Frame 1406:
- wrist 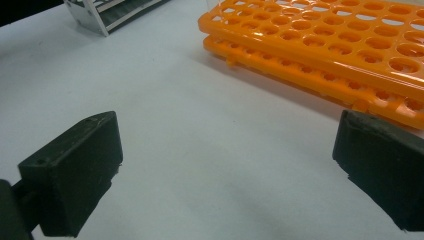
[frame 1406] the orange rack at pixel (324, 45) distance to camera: 18.7 cm
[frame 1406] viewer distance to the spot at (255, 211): 15.3 cm
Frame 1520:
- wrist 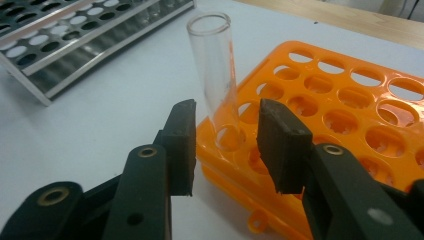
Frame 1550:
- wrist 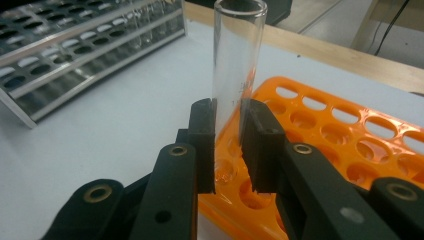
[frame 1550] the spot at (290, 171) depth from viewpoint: 6.9 cm
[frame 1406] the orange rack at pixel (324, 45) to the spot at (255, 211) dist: 14.9 cm
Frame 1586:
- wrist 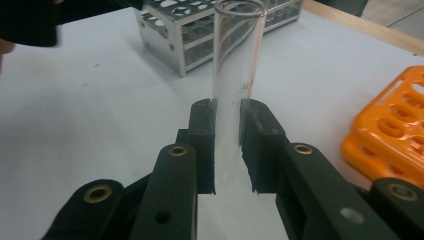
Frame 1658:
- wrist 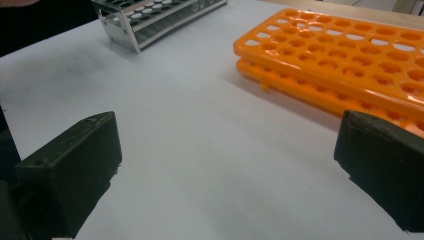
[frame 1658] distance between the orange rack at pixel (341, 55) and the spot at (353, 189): 13.3 cm
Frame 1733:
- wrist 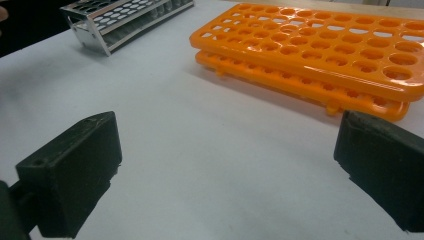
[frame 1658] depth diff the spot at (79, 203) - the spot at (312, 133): -15.2 cm
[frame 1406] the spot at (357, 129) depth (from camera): 7.3 cm
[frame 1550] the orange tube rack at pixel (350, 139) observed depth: 14.0 cm
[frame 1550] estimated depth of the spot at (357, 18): 196.9 cm
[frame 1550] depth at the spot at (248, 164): 9.0 cm
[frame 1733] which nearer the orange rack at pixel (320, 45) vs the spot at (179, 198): the spot at (179, 198)
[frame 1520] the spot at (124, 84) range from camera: 23.6 cm
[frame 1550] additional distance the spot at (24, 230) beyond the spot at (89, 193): 9.5 cm
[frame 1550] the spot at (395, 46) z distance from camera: 160.0 cm
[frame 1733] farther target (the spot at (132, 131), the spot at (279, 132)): the spot at (132, 131)
